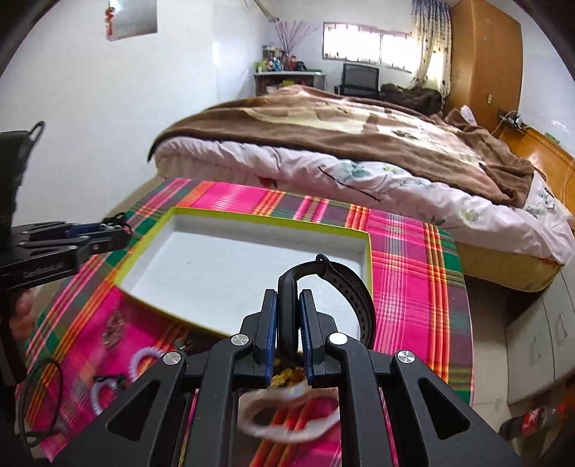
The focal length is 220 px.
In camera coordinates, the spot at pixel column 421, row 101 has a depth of 62.6 inches.
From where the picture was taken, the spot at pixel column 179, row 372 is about 2.1 inches away.
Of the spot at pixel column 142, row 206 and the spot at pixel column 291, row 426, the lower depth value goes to the spot at pixel column 291, row 426.
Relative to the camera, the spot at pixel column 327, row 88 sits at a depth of 85.8 inches.
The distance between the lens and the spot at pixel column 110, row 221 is 6.4 inches.
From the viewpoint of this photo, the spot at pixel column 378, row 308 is 8.6 inches away.
